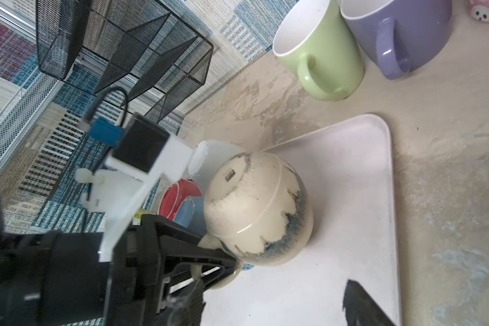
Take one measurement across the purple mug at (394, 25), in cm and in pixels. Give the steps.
Real span ≈ 10.0 cm
Endpoints: (348, 25), (451, 25)
Span in pixels = 451 − 348 = 103 px
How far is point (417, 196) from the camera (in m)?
0.199
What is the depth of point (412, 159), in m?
0.214
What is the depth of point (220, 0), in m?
0.505
